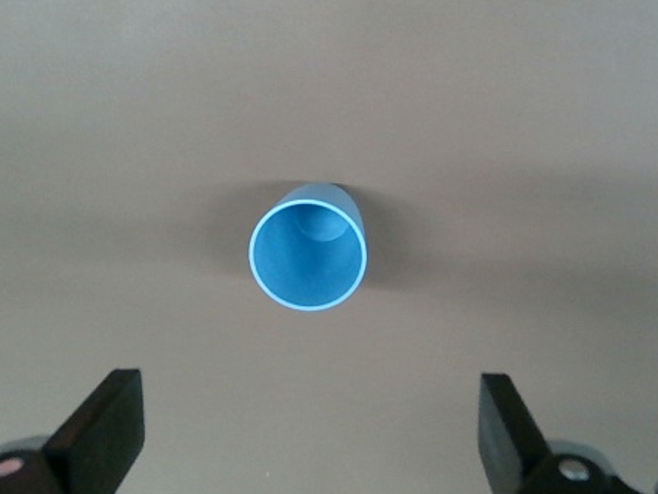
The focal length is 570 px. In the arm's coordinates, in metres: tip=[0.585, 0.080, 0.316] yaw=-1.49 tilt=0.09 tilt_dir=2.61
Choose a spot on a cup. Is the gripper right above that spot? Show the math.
Cup: at (309, 241)
Spot straight below the gripper: (356, 177)
Error right in the picture ≈ -0.040 m
Error up in the picture ≈ -0.053 m
Picture right, in the arm's axes = (cos(yaw), sin(yaw)) = (cos(-1.49), sin(-1.49)) = (0.081, -0.997)
Picture up, in the arm's axes = (-sin(yaw), cos(yaw)) = (0.997, 0.081)
Move = error right × picture right + error up × picture up = -0.040 × (0.081, -0.997) + (-0.053) × (0.997, 0.081) = (-0.056, 0.036) m
Goal = tip + move = (0.585, 0.080) + (-0.056, 0.036) = (0.529, 0.116) m
Distance to move = √((-0.056)² + 0.036²) = 0.067 m
Lined up (within 0.02 m)? 0.067 ≥ 0.02, so no
